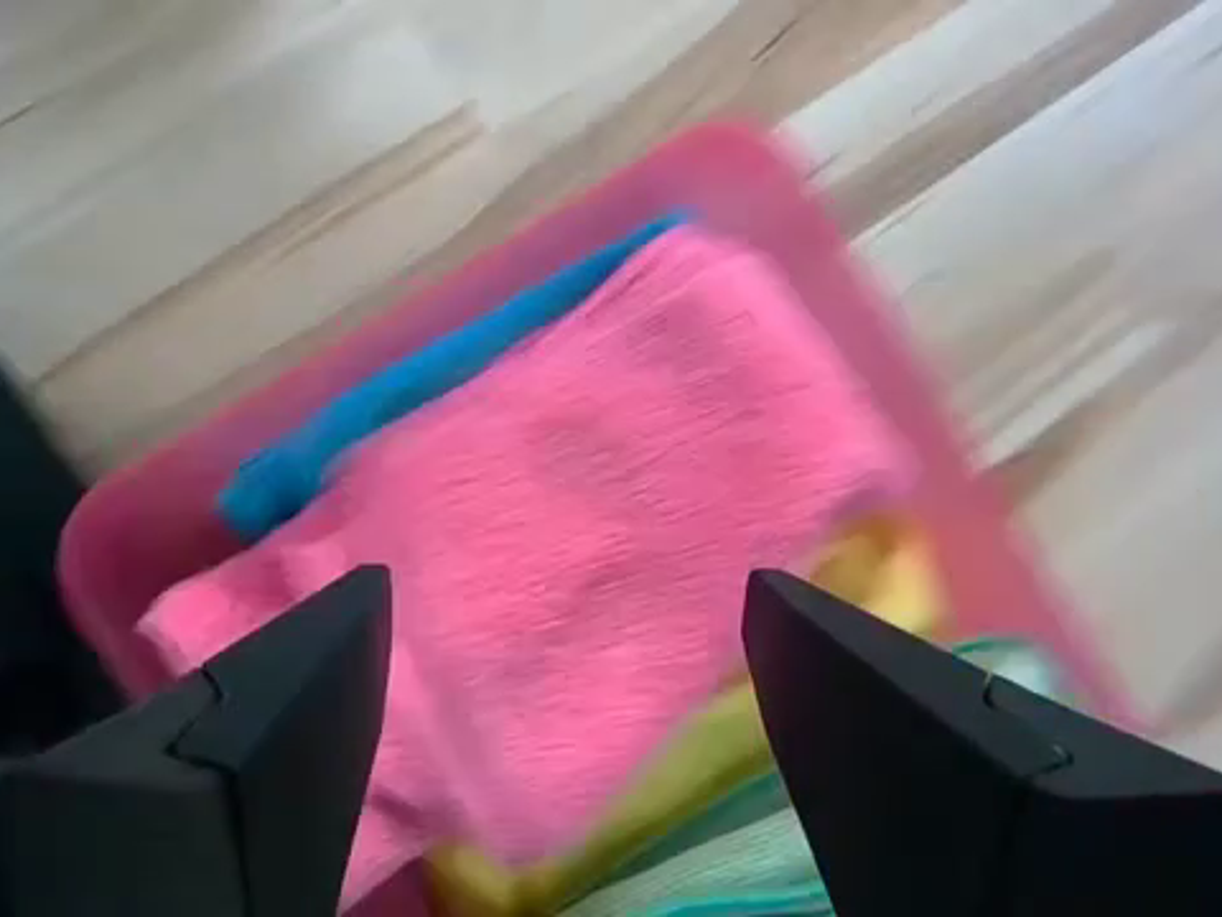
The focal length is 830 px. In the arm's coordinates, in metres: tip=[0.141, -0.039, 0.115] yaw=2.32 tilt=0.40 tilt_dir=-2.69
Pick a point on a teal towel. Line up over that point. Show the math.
Teal towel: at (428, 383)
Going straight down, the gripper lands at: (519, 567)
Offset right in the picture ~ -0.019 m
Offset up in the picture ~ 0.042 m
Picture right, in the arm's axes = (cos(yaw), sin(yaw)) = (cos(2.32), sin(2.32)) = (-0.681, 0.732)
Picture up, in the arm's axes = (-sin(yaw), cos(yaw)) = (-0.732, -0.681)
Move = offset right * picture right + offset up * picture up = -0.019 * (-0.681, 0.732) + 0.042 * (-0.732, -0.681) = (-0.018, -0.043) m
Target = tip + move = (0.141, -0.039) + (-0.018, -0.043) = (0.123, -0.082) m
Length of the move = sqrt((-0.018)**2 + (-0.043)**2) = 0.047 m
Lined up before moving (within 0.02 m)? 0.047 >= 0.02, so no
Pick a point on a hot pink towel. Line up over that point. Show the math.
Hot pink towel: at (632, 510)
Going straight down, the gripper lands at: (519, 567)
Offset right in the picture ~ 0.025 m
Offset up in the picture ~ 0.012 m
Picture right, in the arm's axes = (cos(yaw), sin(yaw)) = (cos(2.32), sin(2.32)) = (-0.681, 0.732)
Picture up, in the arm's axes = (-sin(yaw), cos(yaw)) = (-0.732, -0.681)
Move = offset right * picture right + offset up * picture up = 0.025 * (-0.681, 0.732) + 0.012 * (-0.732, -0.681) = (-0.026, 0.010) m
Target = tip + move = (0.141, -0.039) + (-0.026, 0.010) = (0.115, -0.029) m
Length of the move = sqrt((-0.026)**2 + 0.010**2) = 0.028 m
Lined up before moving (within 0.02 m)? 0.028 >= 0.02, so no
